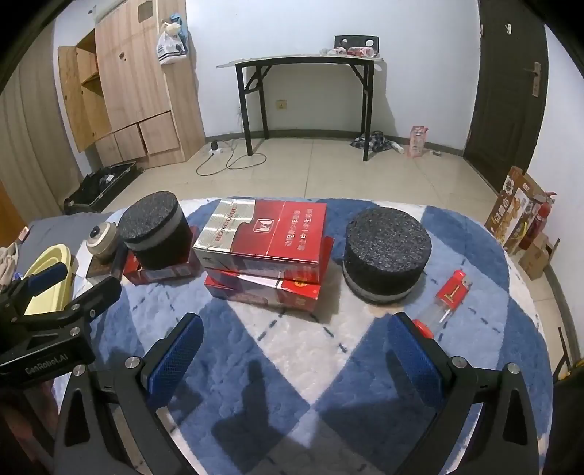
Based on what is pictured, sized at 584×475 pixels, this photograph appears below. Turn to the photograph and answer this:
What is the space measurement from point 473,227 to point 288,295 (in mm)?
244

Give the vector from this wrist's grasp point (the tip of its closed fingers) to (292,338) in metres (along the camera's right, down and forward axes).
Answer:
(-0.003, 0.030, 0.030)

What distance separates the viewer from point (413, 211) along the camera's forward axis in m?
0.250

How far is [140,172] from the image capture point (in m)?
1.545

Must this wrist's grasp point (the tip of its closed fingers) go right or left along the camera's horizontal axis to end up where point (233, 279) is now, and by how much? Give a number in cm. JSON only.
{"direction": "left", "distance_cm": 4.5}

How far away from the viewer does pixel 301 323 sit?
0.544 feet

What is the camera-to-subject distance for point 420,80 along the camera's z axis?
3.869 ft

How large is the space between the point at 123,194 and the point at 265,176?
1.162m

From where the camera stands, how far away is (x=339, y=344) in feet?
0.496

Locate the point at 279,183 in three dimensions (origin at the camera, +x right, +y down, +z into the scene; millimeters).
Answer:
(-90, -363, 1218)

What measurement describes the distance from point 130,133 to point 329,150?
64.89 inches

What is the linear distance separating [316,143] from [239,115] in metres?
0.712

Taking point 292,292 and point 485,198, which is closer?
point 292,292

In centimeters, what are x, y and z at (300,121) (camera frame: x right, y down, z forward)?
(4.6, -104.0, 163.2)

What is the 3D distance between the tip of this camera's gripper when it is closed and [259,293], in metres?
0.037

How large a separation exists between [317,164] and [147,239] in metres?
1.337

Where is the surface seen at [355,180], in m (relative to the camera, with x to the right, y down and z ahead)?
(0.348, -0.397, 1.225)

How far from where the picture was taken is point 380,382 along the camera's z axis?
0.412ft

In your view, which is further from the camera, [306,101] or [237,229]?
[306,101]

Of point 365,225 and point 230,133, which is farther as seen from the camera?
point 230,133

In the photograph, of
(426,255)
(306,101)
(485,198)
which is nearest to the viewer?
(426,255)

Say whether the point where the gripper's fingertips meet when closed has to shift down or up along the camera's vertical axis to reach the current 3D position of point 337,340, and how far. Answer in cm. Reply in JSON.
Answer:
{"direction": "down", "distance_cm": 3.0}

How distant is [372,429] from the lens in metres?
0.102

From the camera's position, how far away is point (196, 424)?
0.371ft

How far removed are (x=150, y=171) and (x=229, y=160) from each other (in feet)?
2.557

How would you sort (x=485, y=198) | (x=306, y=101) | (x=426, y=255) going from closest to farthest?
1. (x=426, y=255)
2. (x=485, y=198)
3. (x=306, y=101)

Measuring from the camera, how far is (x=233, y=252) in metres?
0.133
